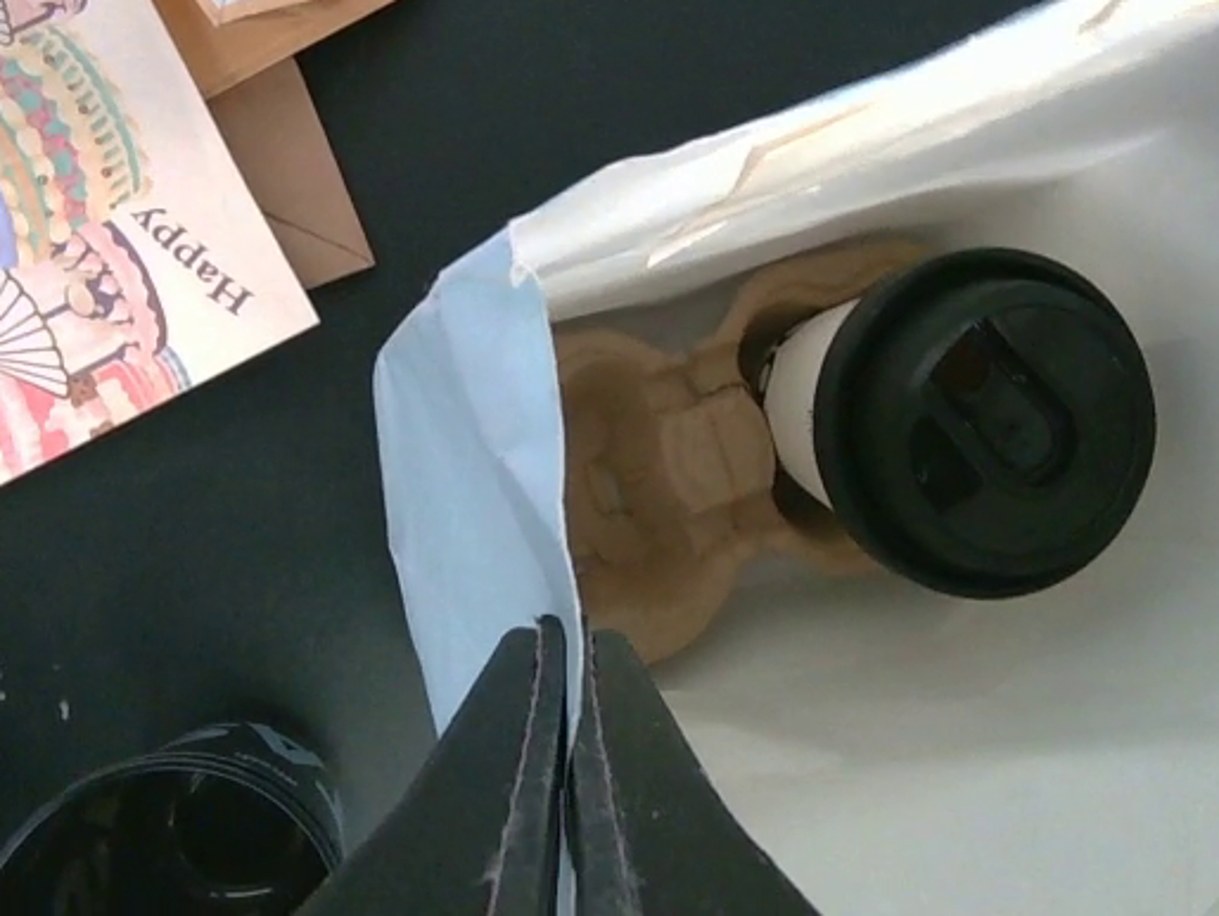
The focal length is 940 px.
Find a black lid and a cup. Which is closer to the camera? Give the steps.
Black lid: pixel (987, 423), depth ≈ 19.0 cm
Cup: pixel (221, 822), depth ≈ 29.9 cm
Compare the depths: 19.0 < 29.9
Closer: black lid
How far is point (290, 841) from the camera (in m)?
0.300
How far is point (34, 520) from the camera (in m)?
0.316
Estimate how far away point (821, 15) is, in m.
0.378
